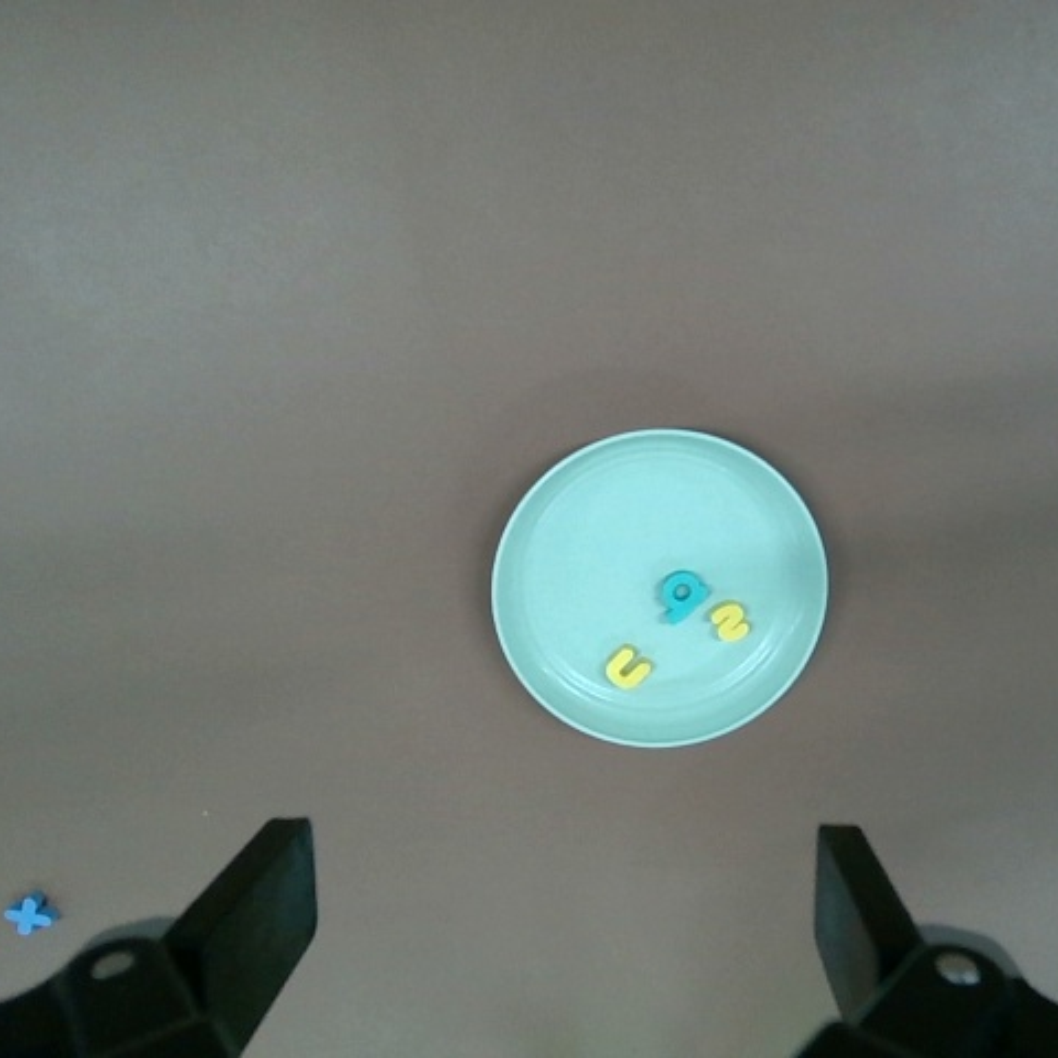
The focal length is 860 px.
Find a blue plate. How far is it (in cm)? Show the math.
Location: (660, 583)
Endpoints: (492, 588), (825, 588)
Size in the image = 825 - 492 = 333 px
Physical size ≈ 19.7 cm
Distance from the camera = focal length × physical size / size in the image = 860 × 19.7 / 333 = 50.9 cm
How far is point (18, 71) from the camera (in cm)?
43.8
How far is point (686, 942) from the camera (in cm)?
59.8
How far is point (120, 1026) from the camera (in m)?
0.095
